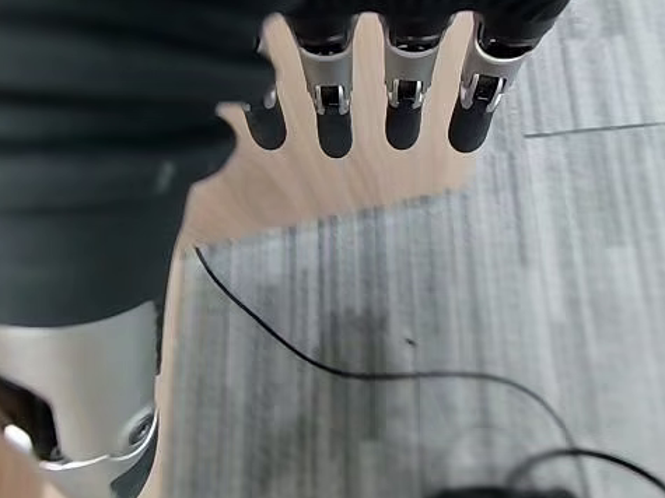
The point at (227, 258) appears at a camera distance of 0.629 m.
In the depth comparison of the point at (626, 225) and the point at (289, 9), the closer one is the point at (289, 9).
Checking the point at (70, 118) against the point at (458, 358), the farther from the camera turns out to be the point at (458, 358).
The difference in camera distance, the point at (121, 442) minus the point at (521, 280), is -0.502 m.
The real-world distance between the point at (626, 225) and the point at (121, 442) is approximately 0.664 m.
